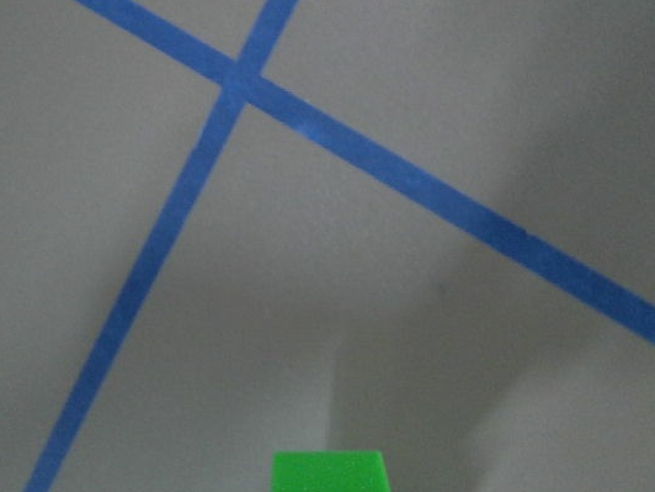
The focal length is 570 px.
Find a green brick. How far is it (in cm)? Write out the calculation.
Pixel: (321, 490)
Edge pixels: (272, 489), (389, 489)
Size in pixels = 389 − 272 = 117 px
Real size ≈ 3.0 cm
Depth = focal length × real size ÷ size in pixels = 570 × 3.0 ÷ 117 = 14.6 cm
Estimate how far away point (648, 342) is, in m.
0.175
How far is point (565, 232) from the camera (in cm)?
17.7
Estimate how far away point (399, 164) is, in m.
0.187
